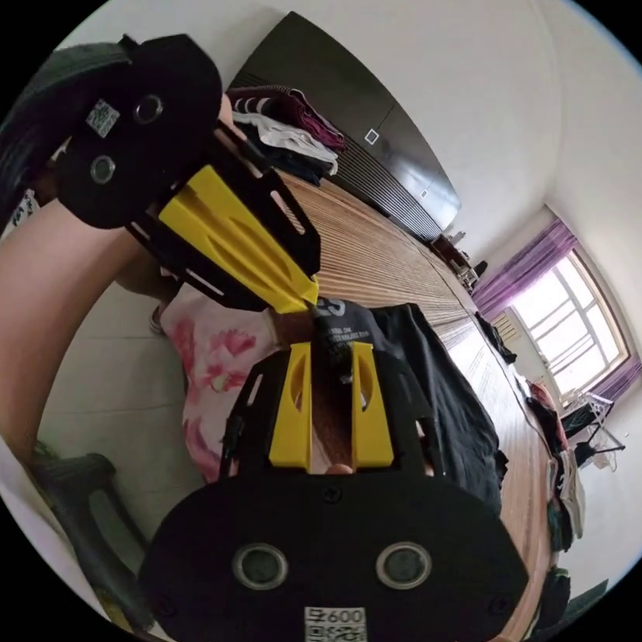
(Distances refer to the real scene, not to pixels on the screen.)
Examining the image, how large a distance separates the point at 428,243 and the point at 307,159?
78.29 inches

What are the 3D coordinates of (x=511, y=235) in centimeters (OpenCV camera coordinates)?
(346.5, -155.8, 288.9)

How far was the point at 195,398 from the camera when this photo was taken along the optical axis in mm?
225

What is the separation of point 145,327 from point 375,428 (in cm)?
90.2

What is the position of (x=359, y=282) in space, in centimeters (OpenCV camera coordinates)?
(7.2, -7.2, 40.3)

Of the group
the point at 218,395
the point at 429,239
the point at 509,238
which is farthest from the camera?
the point at 509,238

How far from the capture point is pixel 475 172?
1.434 metres

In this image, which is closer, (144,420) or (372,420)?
(372,420)

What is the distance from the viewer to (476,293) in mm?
3441

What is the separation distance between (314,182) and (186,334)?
24.91 inches

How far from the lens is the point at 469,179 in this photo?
150.9 centimetres

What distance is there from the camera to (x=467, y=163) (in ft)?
4.352

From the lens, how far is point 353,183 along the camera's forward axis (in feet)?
3.675

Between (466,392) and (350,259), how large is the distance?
0.356m

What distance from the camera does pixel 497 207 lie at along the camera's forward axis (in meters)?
2.039

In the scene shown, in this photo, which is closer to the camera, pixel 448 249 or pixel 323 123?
pixel 323 123

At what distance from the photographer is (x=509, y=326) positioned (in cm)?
308.3

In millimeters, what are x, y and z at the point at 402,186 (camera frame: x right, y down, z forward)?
(561, -927, 1289)

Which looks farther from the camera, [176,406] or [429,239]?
[429,239]

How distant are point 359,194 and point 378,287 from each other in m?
1.050

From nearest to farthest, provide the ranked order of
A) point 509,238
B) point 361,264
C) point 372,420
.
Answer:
point 372,420
point 361,264
point 509,238

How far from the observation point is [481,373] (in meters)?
0.583

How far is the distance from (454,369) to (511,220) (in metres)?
3.806
